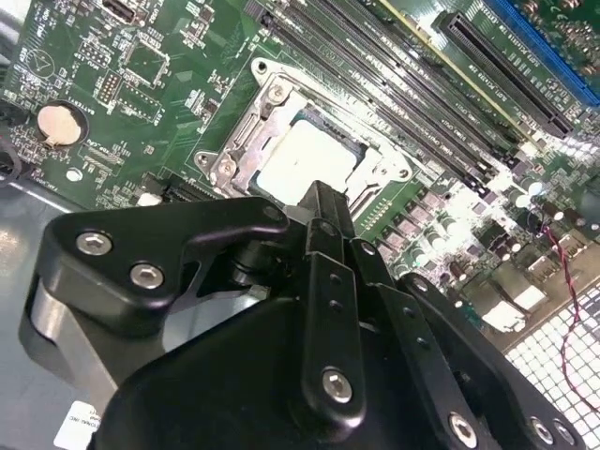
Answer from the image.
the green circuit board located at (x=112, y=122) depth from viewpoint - 19 cm
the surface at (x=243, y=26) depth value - 17 cm
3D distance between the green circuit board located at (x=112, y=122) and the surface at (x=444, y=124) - 17 cm
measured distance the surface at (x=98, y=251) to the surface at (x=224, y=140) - 14 cm
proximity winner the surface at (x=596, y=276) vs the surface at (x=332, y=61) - the surface at (x=332, y=61)
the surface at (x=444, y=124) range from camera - 20 cm
